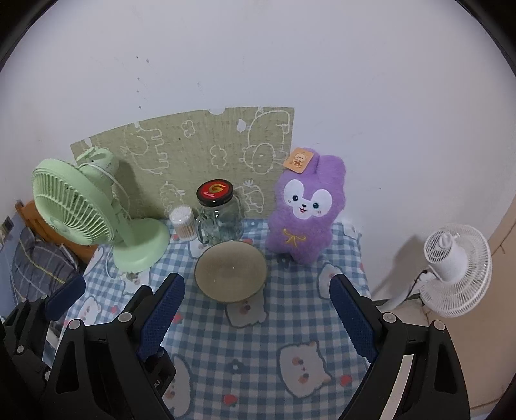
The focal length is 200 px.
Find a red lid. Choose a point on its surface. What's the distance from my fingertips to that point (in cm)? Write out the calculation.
Where the fingertips would meet: pixel (258, 276), depth ≈ 12.9 cm
Red lid: pixel (215, 190), depth ≈ 36.5 cm
Ahead = object depth - fingertip depth = 36.5 - 12.9 = 23.6 cm
Right of the fingertips ≈ -7.9 cm
Down from the fingertips ≈ -9.4 cm
Distance = √(ahead² + right² + down²) = √(23.6² + (-7.9)² + (-9.4)²) = 26.6 cm
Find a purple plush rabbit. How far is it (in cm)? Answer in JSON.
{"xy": [303, 207], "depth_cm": 34.4}
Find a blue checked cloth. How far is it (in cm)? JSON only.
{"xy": [258, 339], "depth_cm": 29.8}
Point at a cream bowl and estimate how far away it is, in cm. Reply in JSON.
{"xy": [231, 271], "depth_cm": 36.5}
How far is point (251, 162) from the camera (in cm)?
39.0
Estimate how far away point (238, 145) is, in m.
0.366
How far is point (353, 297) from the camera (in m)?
0.087
